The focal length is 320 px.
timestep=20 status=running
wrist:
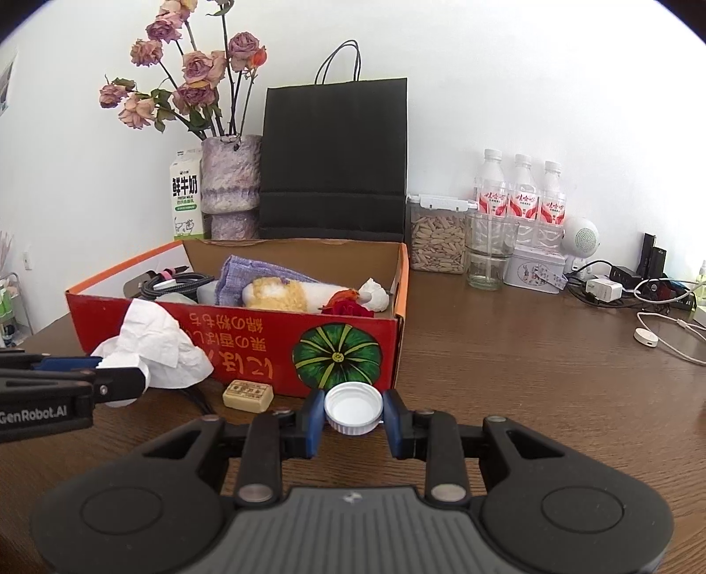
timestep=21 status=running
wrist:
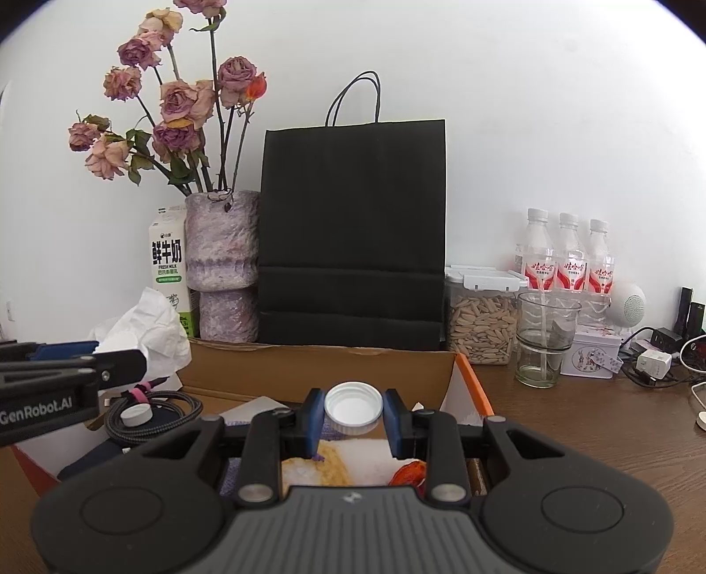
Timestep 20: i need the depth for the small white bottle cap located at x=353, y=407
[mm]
Looking through the camera, the small white bottle cap located at x=353, y=407 is about 137 mm away.
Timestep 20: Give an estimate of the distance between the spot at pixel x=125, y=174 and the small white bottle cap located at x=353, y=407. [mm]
Taking depth into account, the spot at pixel x=125, y=174 and the small white bottle cap located at x=353, y=407 are 938 mm apart.
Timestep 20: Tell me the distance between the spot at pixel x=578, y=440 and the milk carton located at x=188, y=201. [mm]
The distance from the spot at pixel x=578, y=440 to the milk carton located at x=188, y=201 is 719 mm.
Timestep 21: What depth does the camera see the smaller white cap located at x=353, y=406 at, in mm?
Along the camera's viewing axis, the smaller white cap located at x=353, y=406 is 137 mm out.
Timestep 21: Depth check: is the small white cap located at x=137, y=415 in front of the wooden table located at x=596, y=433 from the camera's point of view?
yes
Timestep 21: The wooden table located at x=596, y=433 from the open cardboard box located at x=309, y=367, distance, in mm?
From the wooden table located at x=596, y=433 to the open cardboard box located at x=309, y=367 it is 309 mm.
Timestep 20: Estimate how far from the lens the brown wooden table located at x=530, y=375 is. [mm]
The camera depth at the brown wooden table located at x=530, y=375 is 264 mm.
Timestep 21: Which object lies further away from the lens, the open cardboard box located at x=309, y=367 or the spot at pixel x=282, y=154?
Between the open cardboard box located at x=309, y=367 and the spot at pixel x=282, y=154, the object deeper in the scene is the spot at pixel x=282, y=154.
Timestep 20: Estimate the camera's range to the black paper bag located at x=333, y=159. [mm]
The photo places the black paper bag located at x=333, y=159 at a depth of 494 mm.
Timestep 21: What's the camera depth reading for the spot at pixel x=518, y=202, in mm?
The camera is separated from the spot at pixel x=518, y=202 by 458 mm.
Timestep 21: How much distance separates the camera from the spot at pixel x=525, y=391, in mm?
Along the camera's viewing axis, the spot at pixel x=525, y=391 is 358 mm out.
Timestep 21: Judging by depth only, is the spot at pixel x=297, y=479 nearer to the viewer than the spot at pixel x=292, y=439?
no
